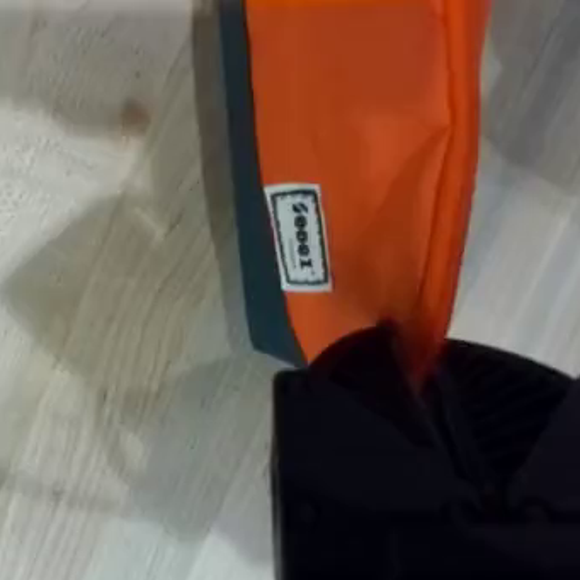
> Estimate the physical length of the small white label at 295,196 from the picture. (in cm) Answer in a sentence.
The actual length of the small white label at 295,196 is close to 3.6cm.
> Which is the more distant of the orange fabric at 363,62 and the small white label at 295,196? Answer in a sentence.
Of the orange fabric at 363,62 and the small white label at 295,196, the one farther from the camera is the small white label.
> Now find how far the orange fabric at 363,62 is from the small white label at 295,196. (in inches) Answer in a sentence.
Going straight from the small white label at 295,196 to the orange fabric at 363,62 covers 2.0in.
